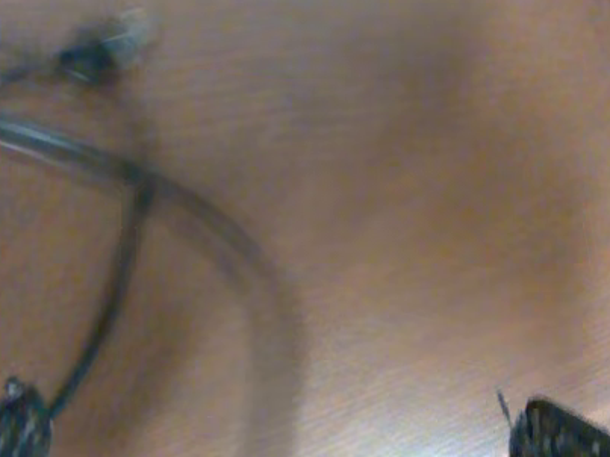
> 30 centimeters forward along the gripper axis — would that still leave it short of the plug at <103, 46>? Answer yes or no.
No.
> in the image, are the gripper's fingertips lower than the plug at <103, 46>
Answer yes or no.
Yes.
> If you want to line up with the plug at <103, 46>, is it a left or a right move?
left
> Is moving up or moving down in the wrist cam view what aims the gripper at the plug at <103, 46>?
up
